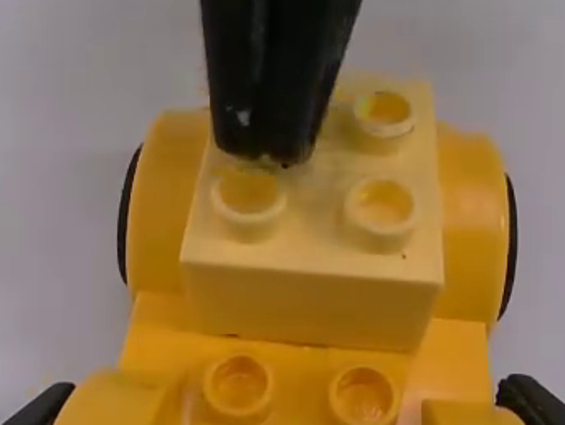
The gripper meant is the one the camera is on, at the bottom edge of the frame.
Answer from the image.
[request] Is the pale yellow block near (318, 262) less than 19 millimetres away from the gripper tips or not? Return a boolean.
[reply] false
